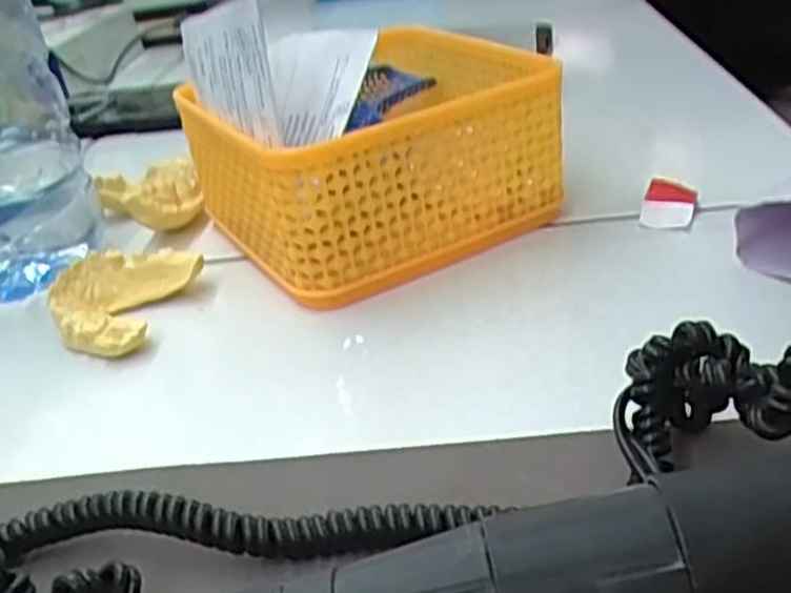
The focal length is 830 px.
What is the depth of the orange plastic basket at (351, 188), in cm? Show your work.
Endpoints: (206, 210), (561, 112)
Actual size ≈ 16.1 cm
Size in pixels = sqrt((561 - 206)^2 + (210 - 112)^2) = 368 px
Depth = focal length * actual size / size in pixels = 830 * 16.1 / 368 = 36.3 cm
